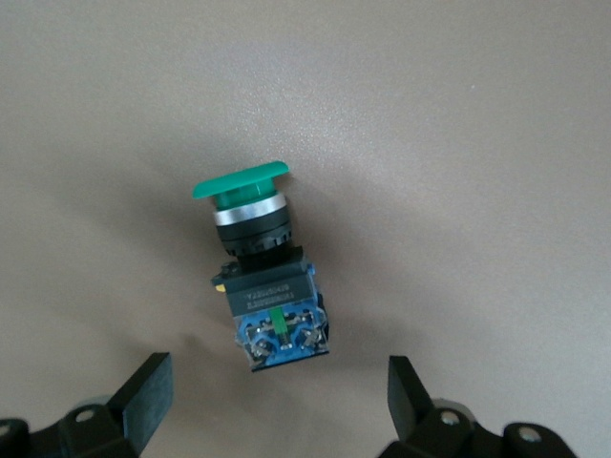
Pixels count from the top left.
Question: Compute the depth of the button located at [259, 277] in camera coordinates. I need it in centimeters. Return JSON.
Answer: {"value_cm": 14.3}

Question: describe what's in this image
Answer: A wrist or gripper camera view of a mushroom-style push button switch lying on its side on a plain light surface, with two black gripper fingers at the bottom edge.

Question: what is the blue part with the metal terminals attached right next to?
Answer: the dark housing block

Question: Please tell me the depth of pixel [220, 331] as seen from the camera. I need it in centimeters. Return JSON.
Answer: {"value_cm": 17.3}

Question: please estimate depth for pixel [396, 409]
I need it in centimeters. Return JSON.
Answer: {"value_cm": 13.4}

Question: From this vantage point, how far off is pixel [82, 312], in centimeters? Return JSON.
Answer: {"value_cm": 17.0}

